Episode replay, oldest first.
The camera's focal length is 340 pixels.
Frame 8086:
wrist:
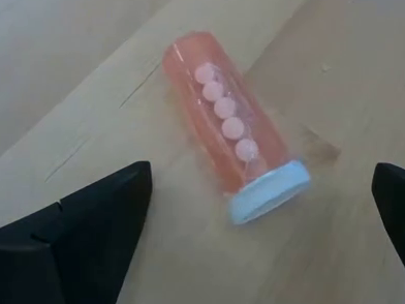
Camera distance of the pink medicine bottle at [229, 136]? About 118 mm
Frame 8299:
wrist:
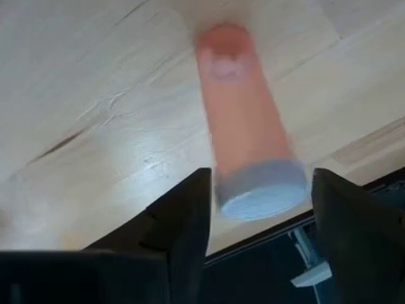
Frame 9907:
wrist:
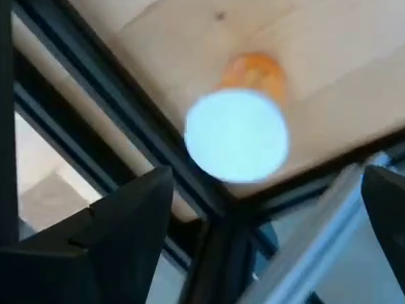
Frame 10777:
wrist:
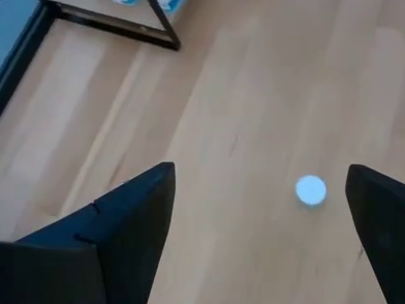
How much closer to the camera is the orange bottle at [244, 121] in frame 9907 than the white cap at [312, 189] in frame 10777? 167 mm
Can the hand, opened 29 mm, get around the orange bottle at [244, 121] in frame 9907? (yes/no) No
